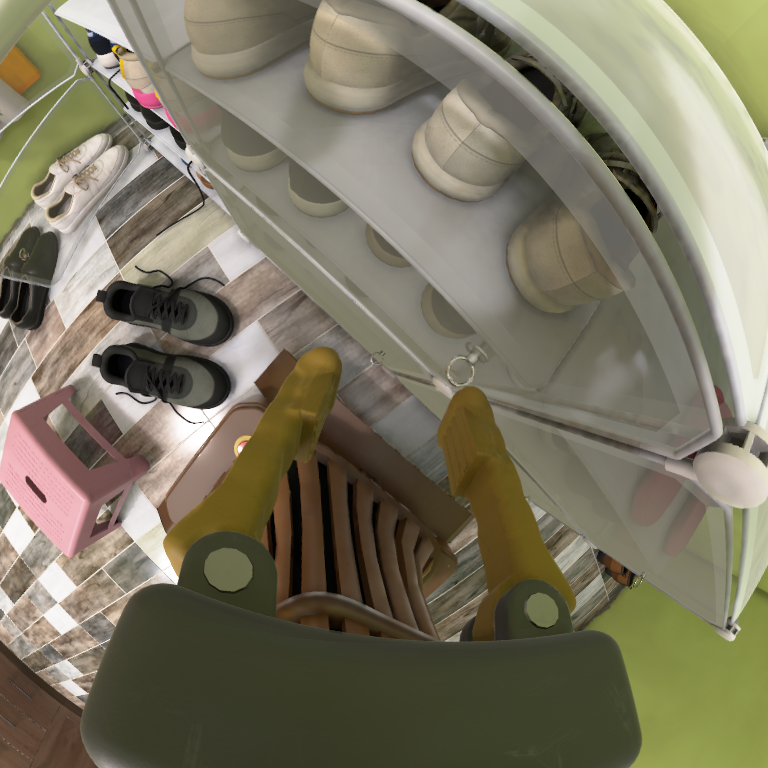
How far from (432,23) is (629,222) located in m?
0.06

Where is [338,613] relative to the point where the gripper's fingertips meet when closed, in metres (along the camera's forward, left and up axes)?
(0.085, 0.040, -0.179)

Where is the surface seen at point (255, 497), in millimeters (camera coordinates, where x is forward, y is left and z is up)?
(66, 28, -25)

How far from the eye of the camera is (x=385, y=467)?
0.60 metres

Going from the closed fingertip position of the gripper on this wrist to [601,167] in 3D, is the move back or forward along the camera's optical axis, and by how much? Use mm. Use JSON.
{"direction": "back", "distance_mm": 87}

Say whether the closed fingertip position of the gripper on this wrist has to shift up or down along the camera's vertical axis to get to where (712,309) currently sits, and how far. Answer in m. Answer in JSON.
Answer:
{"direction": "up", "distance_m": 0.027}

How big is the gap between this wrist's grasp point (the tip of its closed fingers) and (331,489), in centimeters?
34.5

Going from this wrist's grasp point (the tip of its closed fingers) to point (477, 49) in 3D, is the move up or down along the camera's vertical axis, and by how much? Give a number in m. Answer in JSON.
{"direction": "up", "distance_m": 0.076}

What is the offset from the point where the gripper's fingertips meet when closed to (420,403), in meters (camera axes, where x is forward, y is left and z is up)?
(0.606, -0.079, -0.038)

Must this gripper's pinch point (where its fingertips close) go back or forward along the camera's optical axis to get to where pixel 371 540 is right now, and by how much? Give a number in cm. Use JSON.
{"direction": "forward", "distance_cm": 26.0}

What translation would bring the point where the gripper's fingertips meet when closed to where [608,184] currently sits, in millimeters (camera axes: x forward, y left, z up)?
(-86, -44, 49)

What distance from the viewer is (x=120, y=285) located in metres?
0.49

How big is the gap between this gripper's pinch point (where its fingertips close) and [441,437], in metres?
0.03

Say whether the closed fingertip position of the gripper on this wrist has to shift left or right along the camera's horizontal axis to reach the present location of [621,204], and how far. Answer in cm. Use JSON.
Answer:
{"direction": "right", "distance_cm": 4.8}

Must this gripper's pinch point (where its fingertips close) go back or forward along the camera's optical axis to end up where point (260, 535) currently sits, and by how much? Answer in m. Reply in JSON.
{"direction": "back", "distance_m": 0.066}

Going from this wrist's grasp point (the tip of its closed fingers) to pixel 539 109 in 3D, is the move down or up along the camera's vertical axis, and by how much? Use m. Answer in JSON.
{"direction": "up", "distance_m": 0.063}

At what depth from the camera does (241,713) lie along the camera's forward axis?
0.84 inches

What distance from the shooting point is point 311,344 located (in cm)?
68.2
